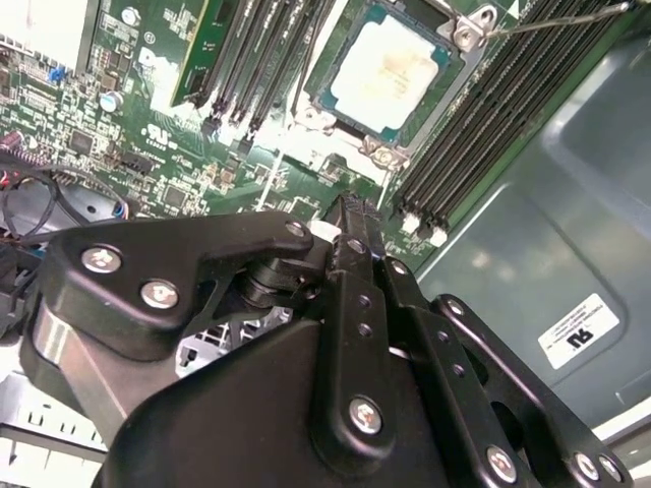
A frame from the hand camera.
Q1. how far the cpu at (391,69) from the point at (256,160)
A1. It's about 0.088 m.

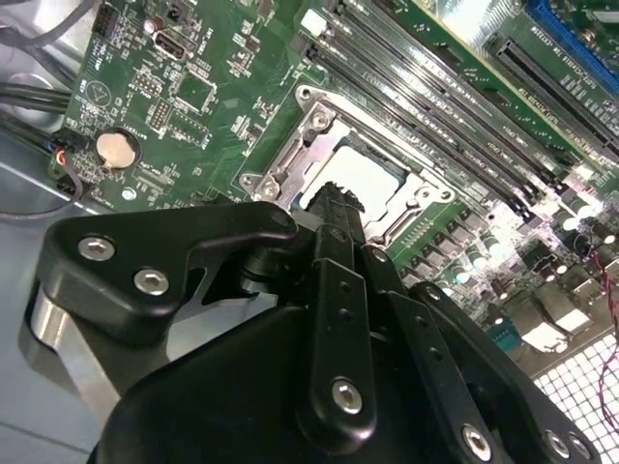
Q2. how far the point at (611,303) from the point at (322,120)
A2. It's about 0.177 m.

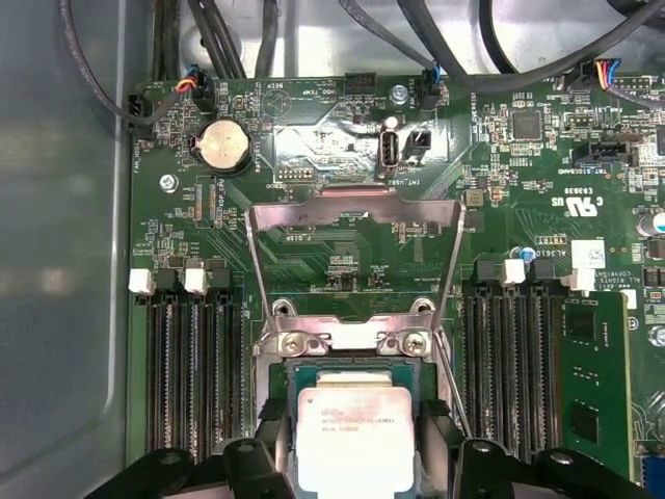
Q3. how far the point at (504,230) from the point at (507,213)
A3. It's about 0.007 m.

